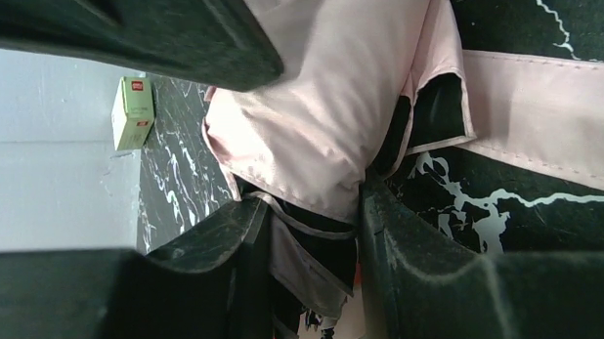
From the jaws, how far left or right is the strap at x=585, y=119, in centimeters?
6.2 centimeters right

